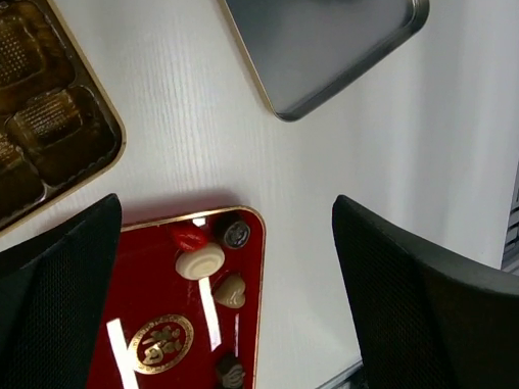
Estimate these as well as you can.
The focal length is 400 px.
Which way does the red tray seen at (153, 304) need to move, left or right, to be horizontally centred in the photo? right
Would the fingertips stop short of the tan heart with the gripper advancing 2 cm? Yep
